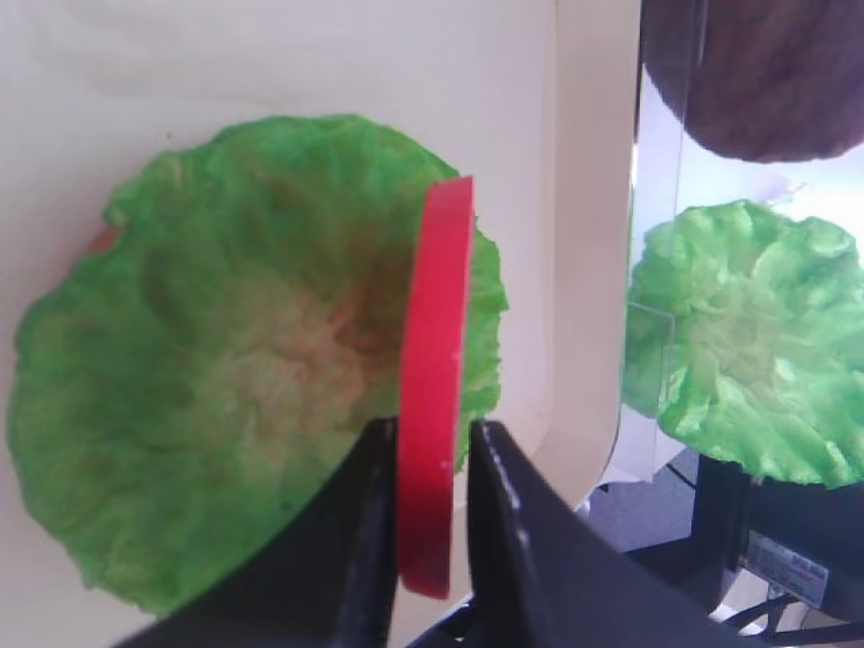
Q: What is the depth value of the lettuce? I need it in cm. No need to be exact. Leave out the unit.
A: 14
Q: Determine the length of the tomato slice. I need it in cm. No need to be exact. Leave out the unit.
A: 6
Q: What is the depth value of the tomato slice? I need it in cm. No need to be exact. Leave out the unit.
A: 9
